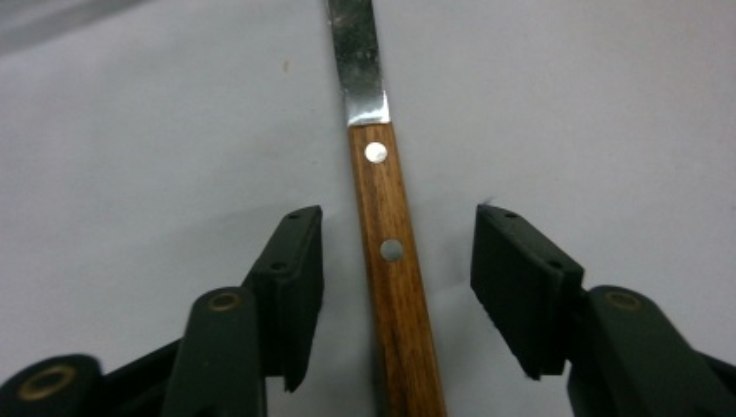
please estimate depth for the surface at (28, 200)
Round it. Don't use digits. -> Four inches
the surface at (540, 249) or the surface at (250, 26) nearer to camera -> The surface at (540, 249)
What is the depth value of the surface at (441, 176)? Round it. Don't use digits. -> Five inches
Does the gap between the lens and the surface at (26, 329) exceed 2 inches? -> Yep
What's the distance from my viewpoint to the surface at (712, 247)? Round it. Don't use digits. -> Five inches
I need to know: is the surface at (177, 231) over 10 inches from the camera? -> Nope
